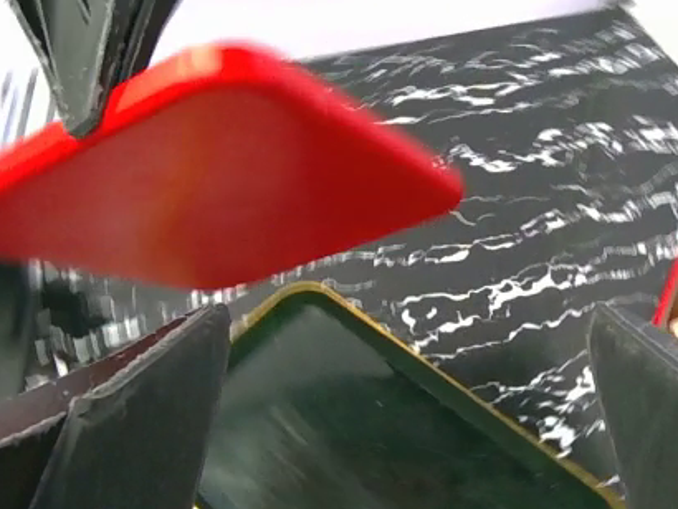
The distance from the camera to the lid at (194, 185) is 27cm.
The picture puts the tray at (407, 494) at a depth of 44cm.
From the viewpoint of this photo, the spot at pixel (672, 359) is 10cm away.
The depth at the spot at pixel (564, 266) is 55cm.
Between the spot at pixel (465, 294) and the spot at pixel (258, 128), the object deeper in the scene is the spot at pixel (465, 294).
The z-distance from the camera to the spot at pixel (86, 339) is 57cm.
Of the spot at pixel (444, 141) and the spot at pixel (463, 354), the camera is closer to the spot at pixel (463, 354).
